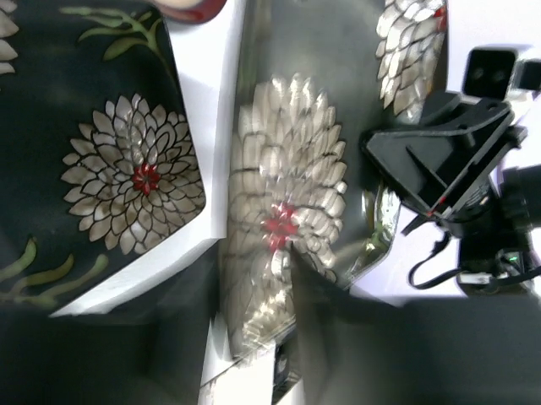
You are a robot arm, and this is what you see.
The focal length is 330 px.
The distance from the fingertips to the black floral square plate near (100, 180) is 0.167 m.
